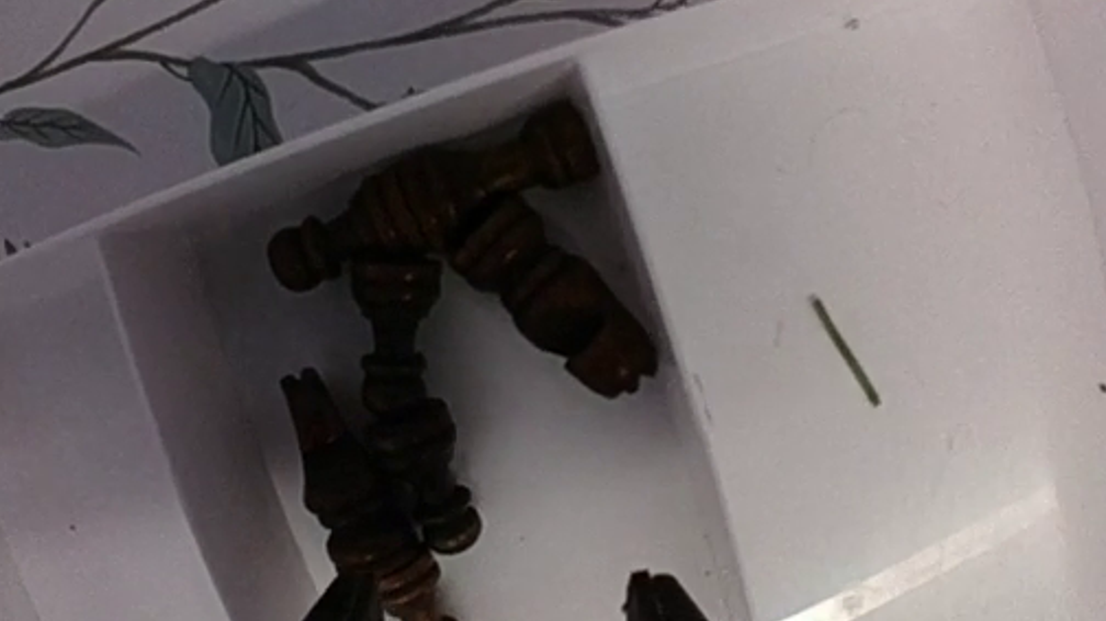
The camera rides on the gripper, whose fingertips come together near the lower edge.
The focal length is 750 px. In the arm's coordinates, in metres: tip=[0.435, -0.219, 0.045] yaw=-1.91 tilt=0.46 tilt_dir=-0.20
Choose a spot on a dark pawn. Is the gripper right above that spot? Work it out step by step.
Dark pawn: pixel (393, 292)
Going straight down, the gripper lands at: (520, 509)
Offset right in the image ≈ -0.020 m
Offset up in the image ≈ 0.042 m
Image right, in the arm's axes = (cos(yaw), sin(yaw)) = (cos(-1.91), sin(-1.91)) = (-0.333, -0.943)
Image up, in the arm's axes = (-sin(yaw), cos(yaw)) = (0.943, -0.333)
Move = offset right * image right + offset up * image up = -0.020 * (-0.333, -0.943) + 0.042 * (0.943, -0.333) = (0.046, 0.005) m
Goal = tip + move = (0.435, -0.219) + (0.046, 0.005) = (0.481, -0.214) m
Distance to move = sqrt(0.046^2 + 0.005^2) = 0.046 m
Lined up (within 0.02 m)? 0.046 >= 0.02, so no
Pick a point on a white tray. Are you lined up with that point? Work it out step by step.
White tray: pixel (935, 139)
Going straight down, the gripper lands at: (520, 509)
Offset right in the image ≈ 0.081 m
Offset up in the image ≈ 0.069 m
Image right, in the arm's axes = (cos(yaw), sin(yaw)) = (cos(-1.91), sin(-1.91)) = (-0.333, -0.943)
Image up, in the arm's axes = (-sin(yaw), cos(yaw)) = (0.943, -0.333)
Move = offset right * image right + offset up * image up = 0.081 * (-0.333, -0.943) + 0.069 * (0.943, -0.333) = (0.038, -0.099) m
Goal = tip + move = (0.435, -0.219) + (0.038, -0.099) = (0.473, -0.318) m
Distance to move = sqrt(0.038^2 + (-0.099)^2) = 0.106 m
Lined up (within 0.02 m)? 0.106 >= 0.02, so no
